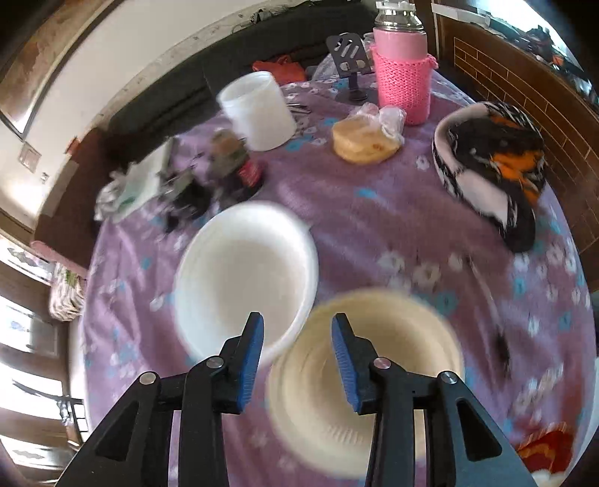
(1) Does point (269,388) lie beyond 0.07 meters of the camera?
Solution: yes
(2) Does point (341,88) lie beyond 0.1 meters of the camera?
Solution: yes
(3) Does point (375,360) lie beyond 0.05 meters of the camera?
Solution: yes
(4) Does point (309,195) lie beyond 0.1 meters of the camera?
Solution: yes
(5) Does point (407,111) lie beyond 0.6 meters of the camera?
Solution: no
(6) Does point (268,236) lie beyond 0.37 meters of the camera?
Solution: no
